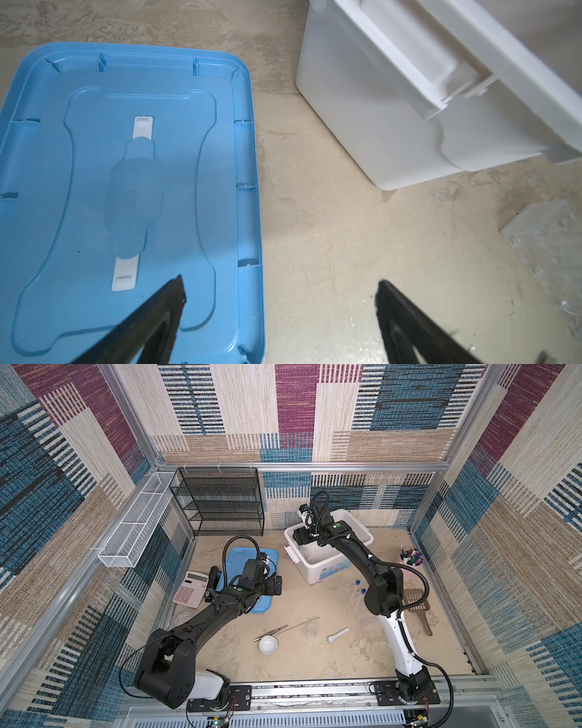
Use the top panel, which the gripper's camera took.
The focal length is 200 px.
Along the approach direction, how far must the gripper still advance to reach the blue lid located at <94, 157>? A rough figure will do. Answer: 0.14 metres
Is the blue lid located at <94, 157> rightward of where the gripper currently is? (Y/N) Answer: N
